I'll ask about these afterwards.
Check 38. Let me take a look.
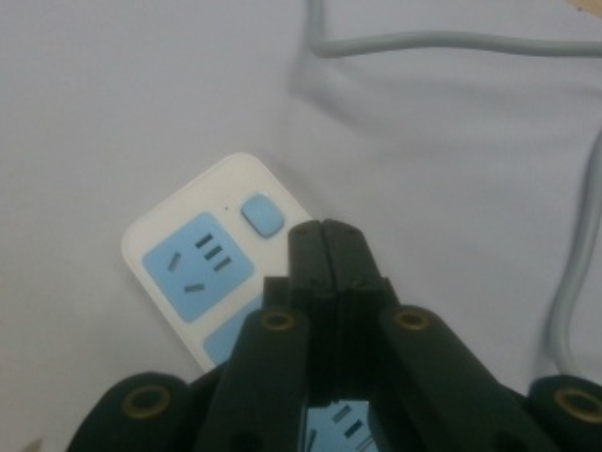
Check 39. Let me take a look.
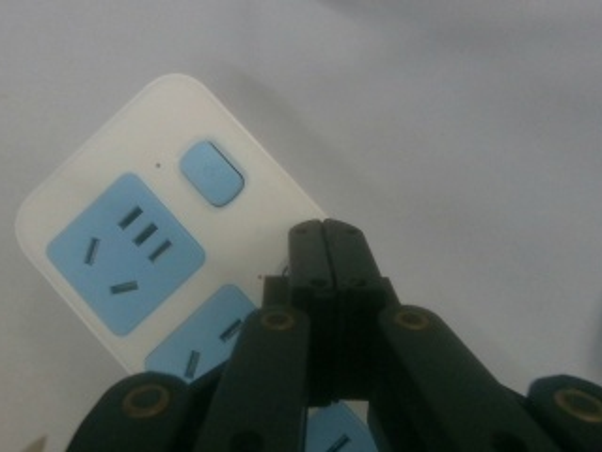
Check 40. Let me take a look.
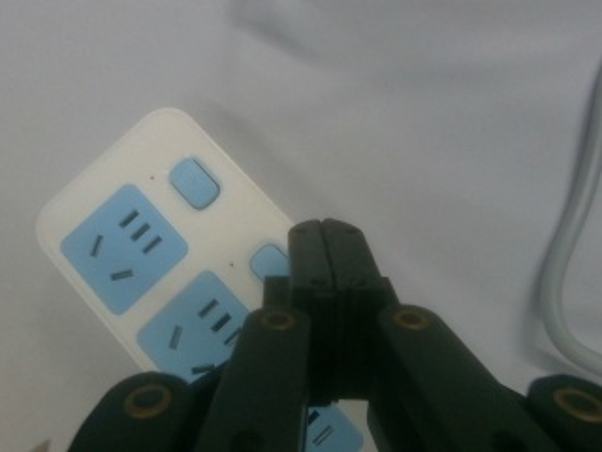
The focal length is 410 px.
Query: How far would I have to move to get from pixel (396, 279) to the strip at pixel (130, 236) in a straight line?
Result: About 10 cm.
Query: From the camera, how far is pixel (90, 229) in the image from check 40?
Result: Estimated at 14 cm.
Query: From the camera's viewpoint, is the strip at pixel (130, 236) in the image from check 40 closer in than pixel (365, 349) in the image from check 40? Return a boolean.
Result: False
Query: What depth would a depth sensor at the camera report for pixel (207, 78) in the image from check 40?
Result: Estimated at 18 cm.
